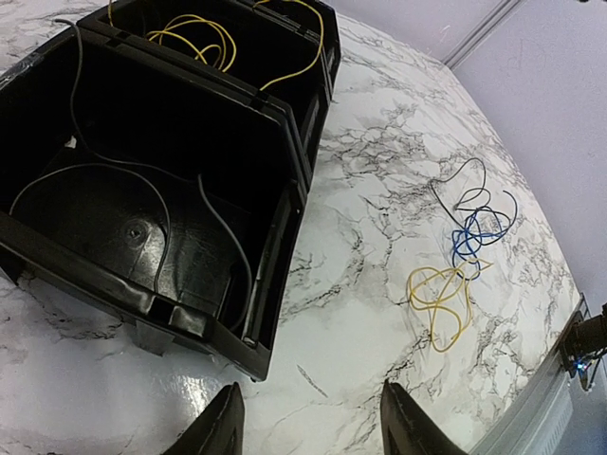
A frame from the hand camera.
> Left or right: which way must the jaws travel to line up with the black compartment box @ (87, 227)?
left
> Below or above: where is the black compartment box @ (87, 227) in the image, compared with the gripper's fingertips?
above
